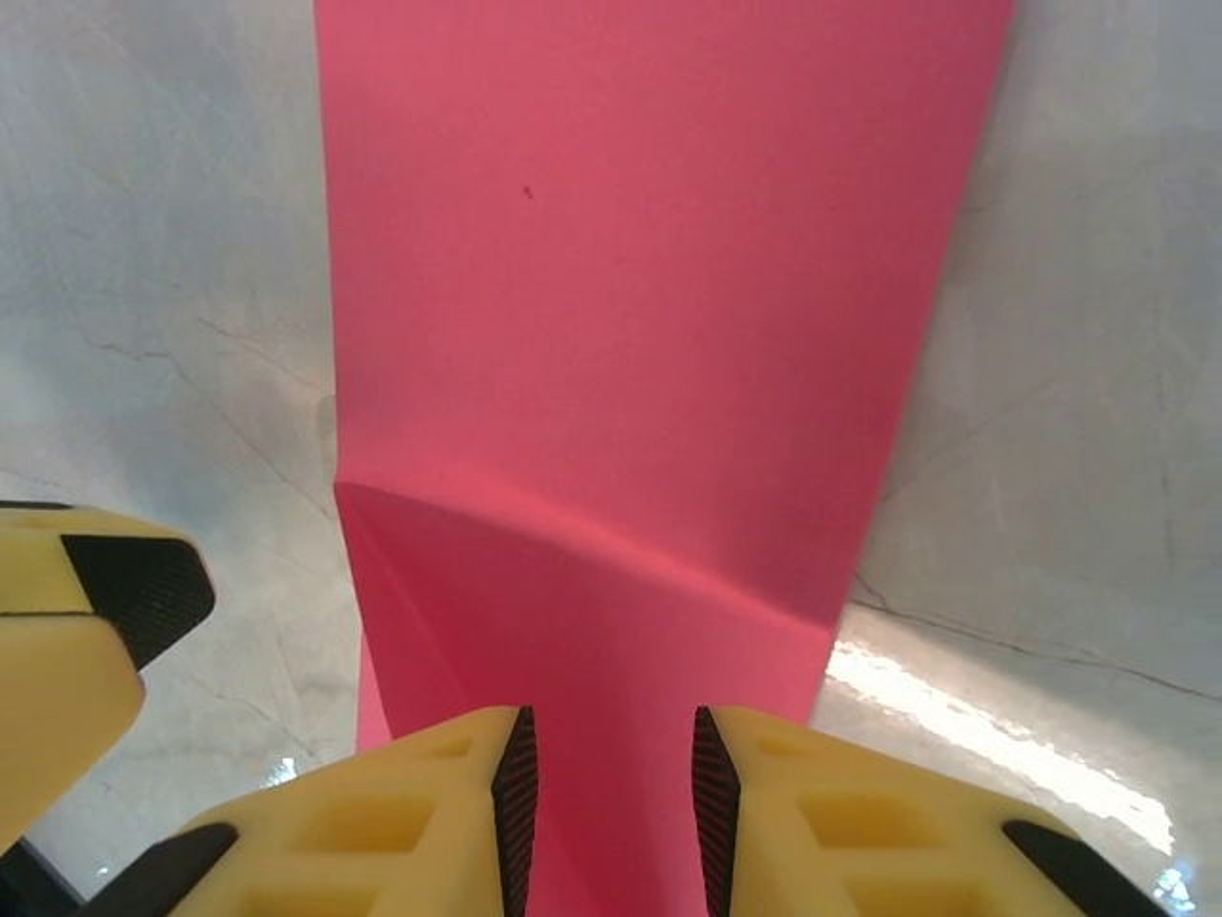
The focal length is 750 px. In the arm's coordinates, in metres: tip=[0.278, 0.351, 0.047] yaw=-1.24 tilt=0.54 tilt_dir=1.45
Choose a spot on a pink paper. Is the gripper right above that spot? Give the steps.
Pink paper: at (638, 234)
Spot straight below the gripper: (713, 633)
Offset right in the image: about -0.013 m
Offset up in the image: about 0.064 m
Image right, in the arm's axes = (cos(yaw), sin(yaw)) = (cos(-1.24), sin(-1.24)) = (0.325, -0.946)
Image up, in the arm's axes = (-sin(yaw), cos(yaw)) = (0.946, 0.325)
Move = offset right * image right + offset up * image up = -0.013 * (0.325, -0.946) + 0.064 * (0.946, 0.325) = (0.056, 0.033) m
Goal = tip + move = (0.278, 0.351) + (0.056, 0.033) = (0.334, 0.384) m
Distance to move = sqrt(0.056^2 + 0.033^2) = 0.065 m
Lined up (within 0.02 m)? 0.065 >= 0.02, so no
